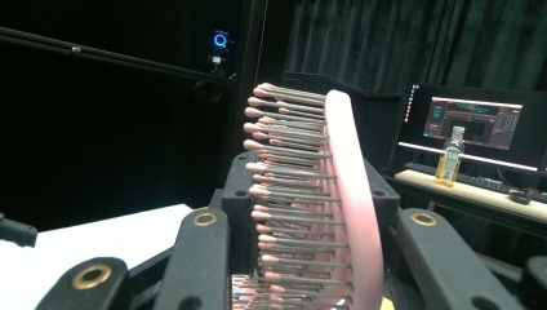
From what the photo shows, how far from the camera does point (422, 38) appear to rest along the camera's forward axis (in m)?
1.86

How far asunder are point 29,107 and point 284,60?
117.1 centimetres

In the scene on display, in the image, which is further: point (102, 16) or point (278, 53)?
point (278, 53)

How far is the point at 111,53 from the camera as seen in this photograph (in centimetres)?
106.3

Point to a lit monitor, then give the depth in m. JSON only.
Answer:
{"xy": [476, 127], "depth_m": 1.355}

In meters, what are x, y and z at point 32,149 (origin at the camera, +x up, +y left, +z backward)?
(0.021, 0.871, -1.010)

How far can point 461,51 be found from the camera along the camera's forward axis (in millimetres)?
1732

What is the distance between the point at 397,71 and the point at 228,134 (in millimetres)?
1281

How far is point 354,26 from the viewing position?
6.937 ft

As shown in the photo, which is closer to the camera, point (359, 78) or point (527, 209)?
point (527, 209)

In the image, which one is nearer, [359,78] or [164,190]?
[164,190]

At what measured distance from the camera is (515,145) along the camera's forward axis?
50.22 inches

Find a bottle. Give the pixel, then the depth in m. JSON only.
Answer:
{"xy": [450, 155], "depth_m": 1.127}

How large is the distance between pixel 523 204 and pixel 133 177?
1606 millimetres

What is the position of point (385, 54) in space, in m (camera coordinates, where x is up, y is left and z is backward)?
(0.710, -0.797, -1.986)

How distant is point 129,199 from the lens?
1315 mm

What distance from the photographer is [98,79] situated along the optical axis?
1.11 m

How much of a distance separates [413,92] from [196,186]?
51.00 inches

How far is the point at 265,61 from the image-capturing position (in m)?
1.50

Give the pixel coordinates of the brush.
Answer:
(346, 194)
